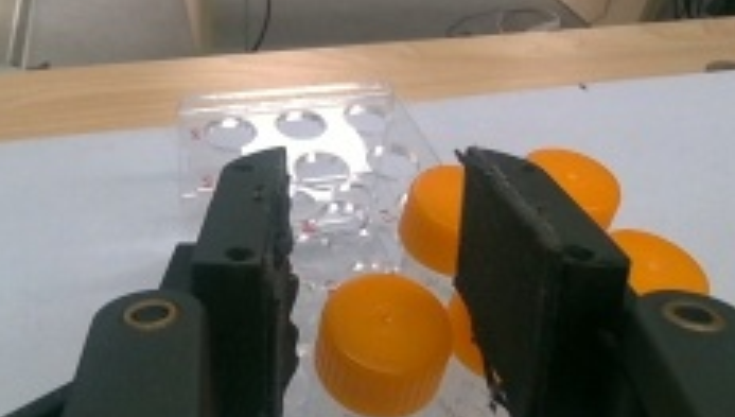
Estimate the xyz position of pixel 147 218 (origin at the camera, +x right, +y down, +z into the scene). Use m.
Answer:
(-0.094, 0.004, 0.288)

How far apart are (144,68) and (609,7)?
5.717 feet

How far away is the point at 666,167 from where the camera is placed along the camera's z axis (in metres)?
0.363

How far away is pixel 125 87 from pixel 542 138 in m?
0.236

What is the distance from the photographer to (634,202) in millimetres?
338

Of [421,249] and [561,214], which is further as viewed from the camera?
[421,249]

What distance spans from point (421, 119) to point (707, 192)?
0.471 feet

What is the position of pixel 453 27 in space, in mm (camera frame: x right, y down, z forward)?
(233, -504, 1938)

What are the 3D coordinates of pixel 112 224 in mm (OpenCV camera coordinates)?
(-107, 7, 282)

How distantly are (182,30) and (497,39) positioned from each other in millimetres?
1448

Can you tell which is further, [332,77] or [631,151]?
[332,77]

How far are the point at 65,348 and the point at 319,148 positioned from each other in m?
0.114

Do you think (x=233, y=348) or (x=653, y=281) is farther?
(x=653, y=281)

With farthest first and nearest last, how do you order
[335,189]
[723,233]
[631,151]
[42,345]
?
[631,151], [723,233], [42,345], [335,189]

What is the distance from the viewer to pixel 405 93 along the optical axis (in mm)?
417

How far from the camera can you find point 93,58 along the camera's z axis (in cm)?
162.0

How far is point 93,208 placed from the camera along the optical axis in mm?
288

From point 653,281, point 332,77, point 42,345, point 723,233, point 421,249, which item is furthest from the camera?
point 332,77

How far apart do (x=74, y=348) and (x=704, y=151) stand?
0.324m

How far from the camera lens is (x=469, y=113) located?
0.378 meters

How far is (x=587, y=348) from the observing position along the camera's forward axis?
80 mm

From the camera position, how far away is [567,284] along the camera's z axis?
7.7 cm

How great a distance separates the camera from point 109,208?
0.948ft
